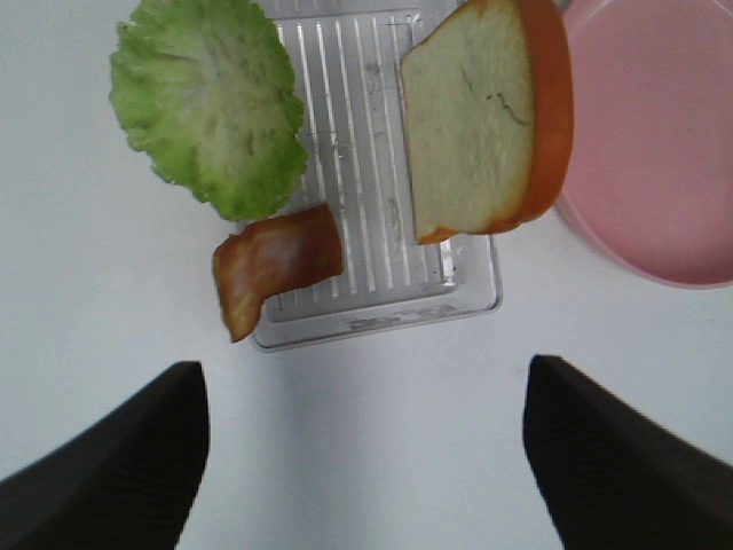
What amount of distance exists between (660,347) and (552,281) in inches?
3.42

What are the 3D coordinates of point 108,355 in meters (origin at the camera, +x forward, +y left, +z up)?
(0.310, 0.139, -0.058)

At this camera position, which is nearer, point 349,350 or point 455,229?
point 455,229

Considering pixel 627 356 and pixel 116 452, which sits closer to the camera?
pixel 116 452

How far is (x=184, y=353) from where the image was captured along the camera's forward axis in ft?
1.04

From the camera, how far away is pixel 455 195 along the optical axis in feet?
0.92

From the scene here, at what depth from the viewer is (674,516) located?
0.226ft

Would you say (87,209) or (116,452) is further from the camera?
(87,209)

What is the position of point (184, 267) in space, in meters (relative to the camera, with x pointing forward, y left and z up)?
(0.318, 0.101, -0.010)

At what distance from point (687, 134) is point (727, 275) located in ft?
0.31

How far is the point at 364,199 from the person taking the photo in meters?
0.34

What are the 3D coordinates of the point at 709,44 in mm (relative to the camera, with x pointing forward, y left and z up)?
(375, -227, 135)

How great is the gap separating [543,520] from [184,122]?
31.4cm

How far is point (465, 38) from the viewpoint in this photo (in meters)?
0.26

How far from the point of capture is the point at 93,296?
0.31m

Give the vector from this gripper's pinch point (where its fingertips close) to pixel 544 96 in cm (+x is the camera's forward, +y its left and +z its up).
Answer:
(8.9, -6.7, 8.8)

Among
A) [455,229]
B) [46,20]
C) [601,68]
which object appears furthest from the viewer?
[601,68]

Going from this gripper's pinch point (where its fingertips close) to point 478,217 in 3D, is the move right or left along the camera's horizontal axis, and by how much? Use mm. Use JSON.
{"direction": "right", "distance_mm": 52}

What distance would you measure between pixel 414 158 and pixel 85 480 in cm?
27.8

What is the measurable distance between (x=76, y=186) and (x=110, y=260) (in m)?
0.04

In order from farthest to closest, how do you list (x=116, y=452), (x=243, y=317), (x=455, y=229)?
(x=455, y=229) → (x=243, y=317) → (x=116, y=452)

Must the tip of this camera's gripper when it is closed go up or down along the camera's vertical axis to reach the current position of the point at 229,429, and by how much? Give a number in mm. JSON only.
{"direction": "down", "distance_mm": 70}

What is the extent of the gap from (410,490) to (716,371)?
0.720ft

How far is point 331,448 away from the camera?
332 millimetres

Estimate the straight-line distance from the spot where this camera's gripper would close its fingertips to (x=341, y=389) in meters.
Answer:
0.22

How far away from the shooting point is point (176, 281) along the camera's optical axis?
31.7 cm

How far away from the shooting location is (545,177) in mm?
218
